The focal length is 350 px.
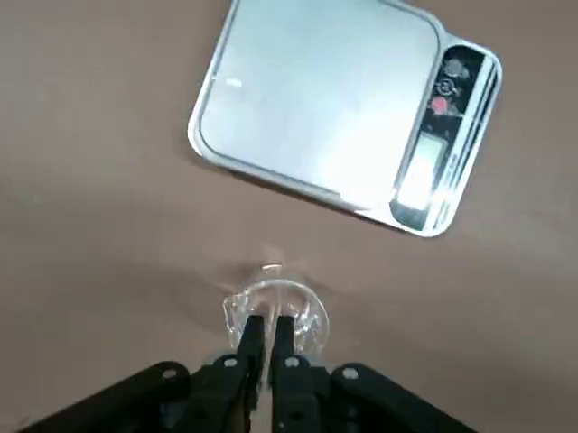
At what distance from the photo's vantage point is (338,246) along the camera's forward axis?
0.28 m

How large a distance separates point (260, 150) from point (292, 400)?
17.9cm

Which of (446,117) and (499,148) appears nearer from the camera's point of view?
(446,117)

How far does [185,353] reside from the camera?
0.28 meters

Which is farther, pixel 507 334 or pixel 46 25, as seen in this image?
pixel 507 334

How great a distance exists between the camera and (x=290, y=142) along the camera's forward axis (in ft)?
0.78

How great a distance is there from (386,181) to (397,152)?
21mm

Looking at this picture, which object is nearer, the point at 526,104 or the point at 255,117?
the point at 255,117

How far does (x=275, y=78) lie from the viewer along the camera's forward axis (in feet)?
0.77

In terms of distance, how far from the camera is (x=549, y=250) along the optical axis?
0.29m

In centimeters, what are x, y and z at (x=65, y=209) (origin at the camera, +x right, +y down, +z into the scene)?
(-17.2, -0.9, 26.5)

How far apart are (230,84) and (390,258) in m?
0.18

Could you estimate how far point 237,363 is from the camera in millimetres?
109

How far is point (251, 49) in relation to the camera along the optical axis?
0.23 metres

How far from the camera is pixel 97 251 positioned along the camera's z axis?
26.8 centimetres

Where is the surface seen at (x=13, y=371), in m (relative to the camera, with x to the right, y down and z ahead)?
(-0.214, 0.116, 0.269)

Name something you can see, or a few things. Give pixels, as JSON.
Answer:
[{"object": "thin clear rod", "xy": [265, 363]}]

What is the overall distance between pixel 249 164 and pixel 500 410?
289 millimetres
